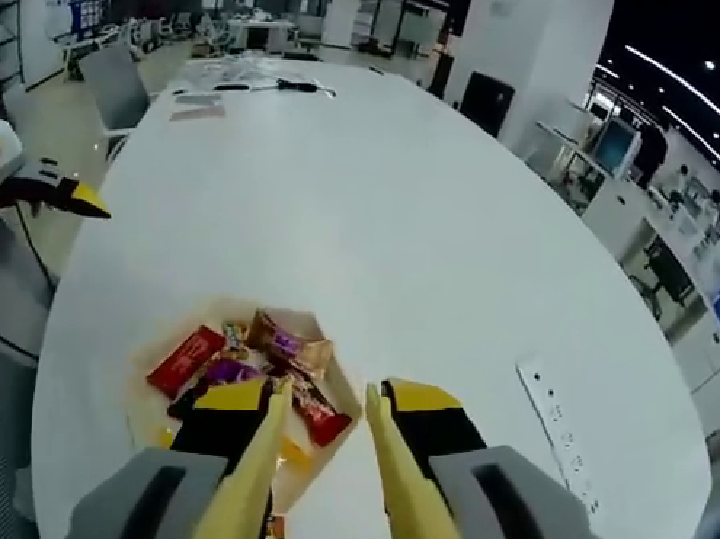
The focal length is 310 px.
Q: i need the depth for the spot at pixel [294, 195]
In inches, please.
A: 19.1 in
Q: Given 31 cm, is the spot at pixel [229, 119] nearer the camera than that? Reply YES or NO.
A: NO
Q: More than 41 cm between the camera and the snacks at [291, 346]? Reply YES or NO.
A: NO
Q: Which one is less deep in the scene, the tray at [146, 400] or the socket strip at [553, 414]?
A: the tray
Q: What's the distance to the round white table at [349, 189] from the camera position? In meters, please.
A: 0.536 m
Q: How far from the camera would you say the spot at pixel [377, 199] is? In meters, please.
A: 0.534 m
